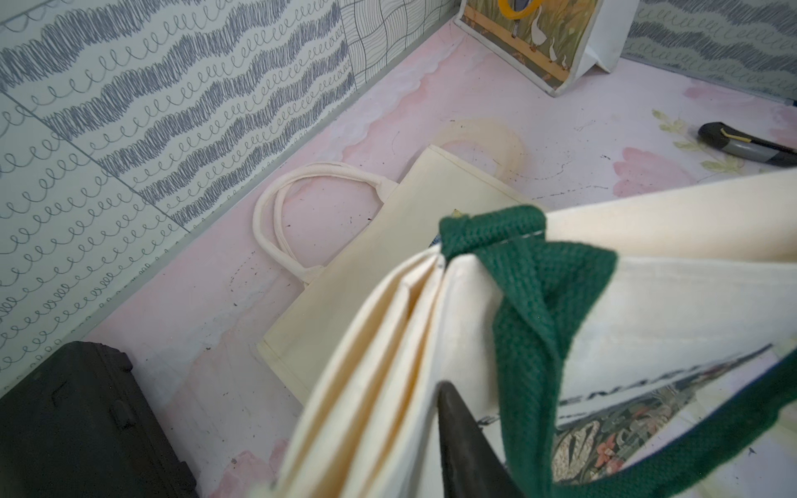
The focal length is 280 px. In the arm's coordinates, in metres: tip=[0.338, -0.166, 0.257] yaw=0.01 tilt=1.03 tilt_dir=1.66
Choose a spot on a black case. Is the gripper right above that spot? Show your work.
Black case: pixel (84, 443)
Spot straight below the gripper: (393, 400)
Gap right in the image ≈ -0.313 m
Gap up in the image ≈ -0.019 m
Image right, in the arm's axes = (cos(yaw), sin(yaw)) = (cos(0.01), sin(0.01)) = (1.000, 0.010)
Image up, in the arm's axes = (-sin(yaw), cos(yaw)) = (-0.010, 1.000)
Move = gap right × image right + gap up × image up = -0.313 × (1.000, 0.010) + (-0.019) × (-0.010, 1.000) = (-0.313, -0.022) m
New position = tip + move = (0.338, -0.166) + (-0.313, -0.022) = (0.025, -0.188) m
Length of the move = √((-0.313)² + (-0.022)²) = 0.314 m
Lined up (within 0.02 m)? 0.314 ≥ 0.02, so no
